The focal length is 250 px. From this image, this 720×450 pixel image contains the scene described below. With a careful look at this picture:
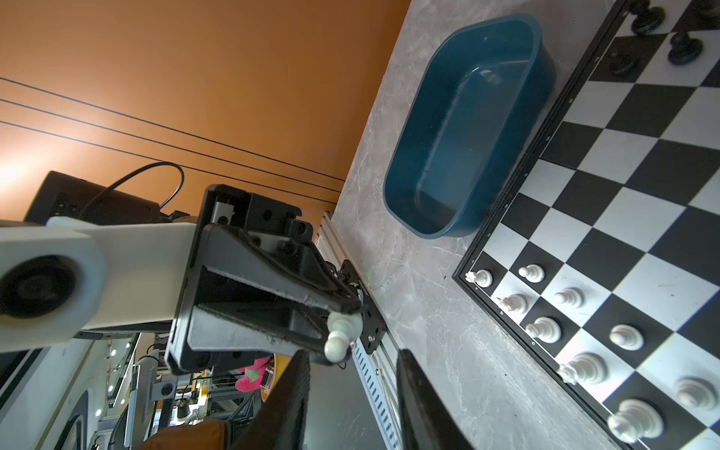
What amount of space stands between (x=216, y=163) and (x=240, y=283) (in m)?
0.578

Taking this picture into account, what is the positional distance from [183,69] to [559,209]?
0.683 metres

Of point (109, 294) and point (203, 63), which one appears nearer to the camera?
point (109, 294)

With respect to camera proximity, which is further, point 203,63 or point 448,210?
point 203,63

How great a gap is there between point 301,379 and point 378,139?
55.2 cm

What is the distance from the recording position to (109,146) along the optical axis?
0.545m

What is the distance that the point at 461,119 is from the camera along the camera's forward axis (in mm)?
378

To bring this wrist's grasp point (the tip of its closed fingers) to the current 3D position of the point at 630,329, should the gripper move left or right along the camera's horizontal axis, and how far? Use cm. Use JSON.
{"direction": "right", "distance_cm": 20.2}

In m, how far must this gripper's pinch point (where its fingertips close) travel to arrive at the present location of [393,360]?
0.374

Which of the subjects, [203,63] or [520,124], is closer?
[520,124]

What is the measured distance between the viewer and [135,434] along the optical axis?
46.9 centimetres

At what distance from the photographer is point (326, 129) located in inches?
26.32

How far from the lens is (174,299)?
139mm

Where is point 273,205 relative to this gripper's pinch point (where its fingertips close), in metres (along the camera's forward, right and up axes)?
(0.069, -0.050, 0.058)

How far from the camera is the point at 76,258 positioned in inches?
3.44

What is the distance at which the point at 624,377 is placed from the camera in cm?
18.4

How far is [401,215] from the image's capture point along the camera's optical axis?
15.03 inches

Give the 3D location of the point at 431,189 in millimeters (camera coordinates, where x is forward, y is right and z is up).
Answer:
(406, 129, 43)

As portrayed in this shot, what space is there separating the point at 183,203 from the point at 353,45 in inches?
21.88

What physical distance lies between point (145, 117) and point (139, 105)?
0.023 m

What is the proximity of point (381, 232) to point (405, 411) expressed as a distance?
0.436m

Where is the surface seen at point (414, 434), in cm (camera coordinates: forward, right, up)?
(6.9, 1.7, -5.6)

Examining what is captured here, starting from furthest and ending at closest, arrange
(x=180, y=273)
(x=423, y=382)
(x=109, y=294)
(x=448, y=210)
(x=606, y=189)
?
(x=448, y=210), (x=606, y=189), (x=180, y=273), (x=109, y=294), (x=423, y=382)

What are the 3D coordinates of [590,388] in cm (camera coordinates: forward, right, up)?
(19.8, 18.8, -12.5)

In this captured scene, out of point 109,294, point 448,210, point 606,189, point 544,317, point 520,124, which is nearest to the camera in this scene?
point 109,294

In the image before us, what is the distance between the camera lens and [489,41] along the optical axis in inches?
12.12

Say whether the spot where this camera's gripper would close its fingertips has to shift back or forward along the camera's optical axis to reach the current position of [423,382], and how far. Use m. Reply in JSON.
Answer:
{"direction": "back", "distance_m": 0.020}
